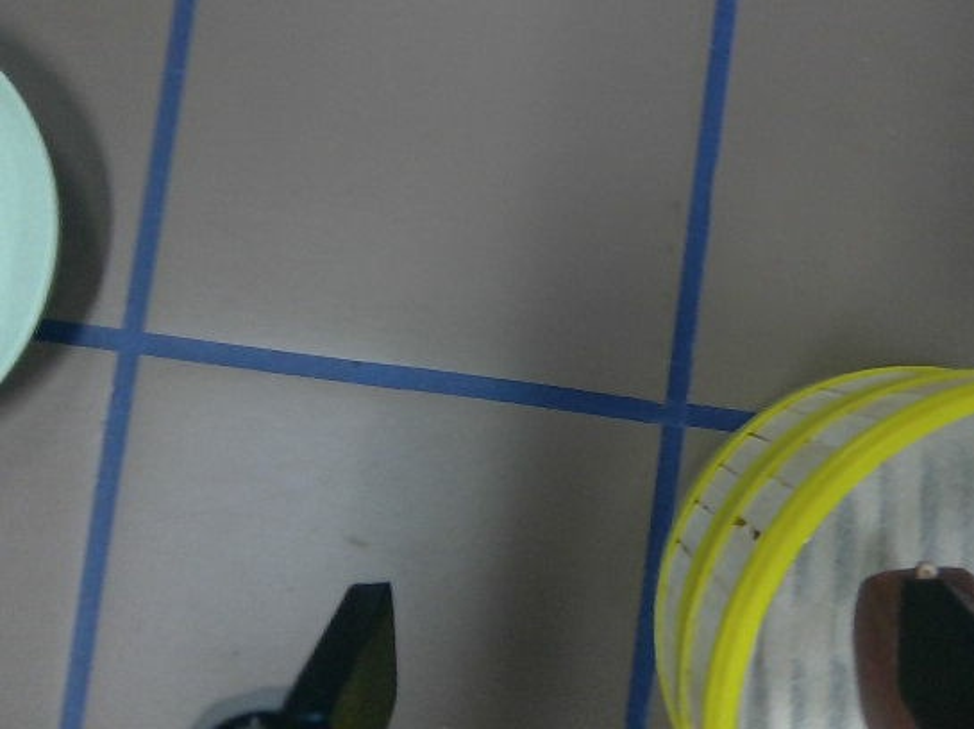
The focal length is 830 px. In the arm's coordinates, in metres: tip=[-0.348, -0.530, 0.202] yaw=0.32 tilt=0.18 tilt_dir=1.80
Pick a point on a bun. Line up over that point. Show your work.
Bun: pixel (880, 640)
Spot straight below the gripper: (598, 465)
Offset right in the image ≈ 0.080 m
Offset up in the image ≈ -0.038 m
Image right, in the arm's axes = (cos(yaw), sin(yaw)) = (cos(0.32), sin(0.32)) = (0.949, 0.315)
Image up, in the arm's axes = (-sin(yaw), cos(yaw)) = (-0.315, 0.949)
Move = offset right × image right + offset up × image up = 0.080 × (0.949, 0.315) + (-0.038) × (-0.315, 0.949) = (0.088, -0.011) m
Target = tip + move = (-0.348, -0.530) + (0.088, -0.011) = (-0.260, -0.541) m
Distance to move = √(0.088² + (-0.011)²) = 0.089 m
Lined up before moving (within 0.02 m)? 0.089 ≥ 0.02, so no
